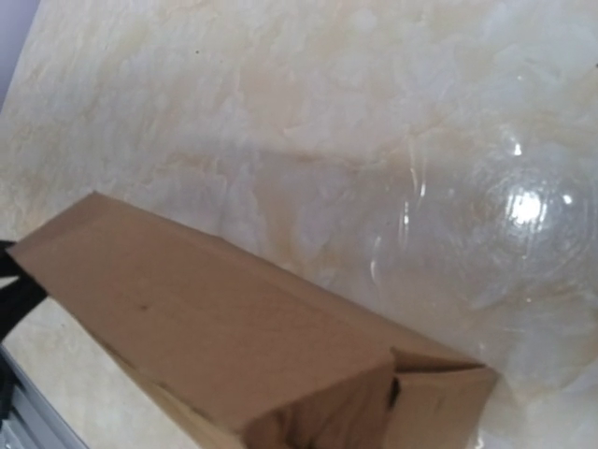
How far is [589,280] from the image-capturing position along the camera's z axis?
6.61 inches

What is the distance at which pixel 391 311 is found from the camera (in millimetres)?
216

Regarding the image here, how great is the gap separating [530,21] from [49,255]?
0.24 m

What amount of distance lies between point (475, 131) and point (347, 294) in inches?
3.85

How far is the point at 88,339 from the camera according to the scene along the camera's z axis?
0.36m

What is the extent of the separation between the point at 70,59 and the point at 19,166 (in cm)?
14.0

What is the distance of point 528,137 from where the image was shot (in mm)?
192

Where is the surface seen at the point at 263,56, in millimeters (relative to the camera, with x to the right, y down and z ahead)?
(-20, -108, 297)

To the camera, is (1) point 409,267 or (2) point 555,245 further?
(1) point 409,267

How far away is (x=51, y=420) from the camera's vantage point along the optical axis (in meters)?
0.37

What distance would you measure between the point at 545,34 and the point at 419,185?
92 mm

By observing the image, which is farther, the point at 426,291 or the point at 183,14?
the point at 183,14

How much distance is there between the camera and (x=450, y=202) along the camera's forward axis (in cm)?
20.8

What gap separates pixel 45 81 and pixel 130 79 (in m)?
0.20

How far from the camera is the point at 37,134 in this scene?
49.1cm

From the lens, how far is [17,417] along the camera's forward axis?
413mm

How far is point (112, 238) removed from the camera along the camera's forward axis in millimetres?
183

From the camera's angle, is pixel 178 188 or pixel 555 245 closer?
pixel 555 245

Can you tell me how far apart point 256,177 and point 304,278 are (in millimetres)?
71

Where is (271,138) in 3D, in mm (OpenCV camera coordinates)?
(-14, -51, 279)

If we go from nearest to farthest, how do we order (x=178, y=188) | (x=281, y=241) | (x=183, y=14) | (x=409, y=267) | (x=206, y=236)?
1. (x=409, y=267)
2. (x=281, y=241)
3. (x=206, y=236)
4. (x=178, y=188)
5. (x=183, y=14)

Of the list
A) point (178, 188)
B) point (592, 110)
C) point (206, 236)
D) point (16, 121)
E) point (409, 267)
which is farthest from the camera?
point (16, 121)

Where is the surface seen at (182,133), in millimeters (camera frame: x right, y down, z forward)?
(-79, -65, 330)
